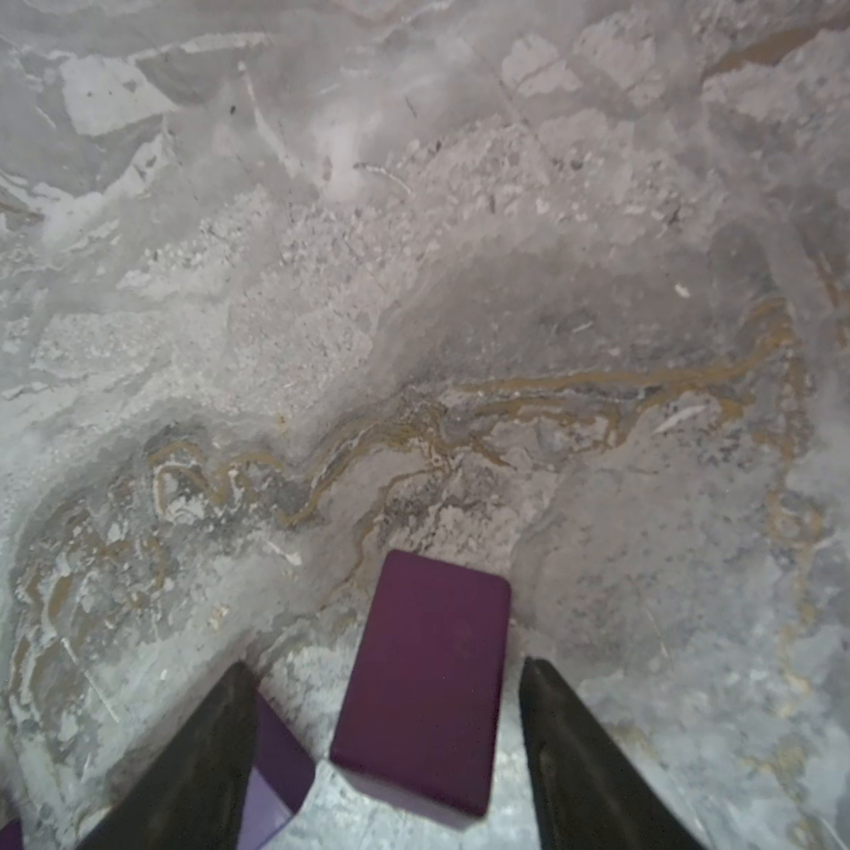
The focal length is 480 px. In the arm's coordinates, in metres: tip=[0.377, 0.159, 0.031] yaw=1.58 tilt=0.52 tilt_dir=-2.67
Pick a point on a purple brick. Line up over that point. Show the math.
Purple brick: pixel (418, 685)
Where the gripper would land: (396, 689)
Error right in the picture ≈ 0.004 m
Error up in the picture ≈ 0.002 m
Picture right, in the arm's axes = (cos(yaw), sin(yaw)) = (cos(1.58), sin(1.58)) = (-0.009, 1.000)
Picture up, in the arm's axes = (-sin(yaw), cos(yaw)) = (-1.000, -0.009)
Move = error right × picture right + error up × picture up = 0.004 × (-0.009, 1.000) + 0.002 × (-1.000, -0.009) = (-0.002, 0.004) m
Goal = tip + move = (0.377, 0.159) + (-0.002, 0.004) = (0.375, 0.163) m
Length of the move = √((-0.002)² + 0.004²) = 0.004 m
Already lined up (within 0.02 m)? 0.004 < 0.02, so yes
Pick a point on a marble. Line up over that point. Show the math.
Marble: pixel (404, 292)
Where the gripper would land: (396, 689)
Error right in the picture ≈ -0.003 m
Error up in the picture ≈ 0.078 m
Picture right, in the arm's axes = (cos(yaw), sin(yaw)) = (cos(1.58), sin(1.58)) = (-0.009, 1.000)
Picture up, in the arm's axes = (-sin(yaw), cos(yaw)) = (-1.000, -0.009)
Move = error right × picture right + error up × picture up = -0.003 × (-0.009, 1.000) + 0.078 × (-1.000, -0.009) = (-0.078, -0.004) m
Goal = tip + move = (0.377, 0.159) + (-0.078, -0.004) = (0.299, 0.155) m
Length of the move = √((-0.078)² + (-0.004)²) = 0.078 m
Already lined up (within 0.02 m)? 0.078 ≥ 0.02, so no
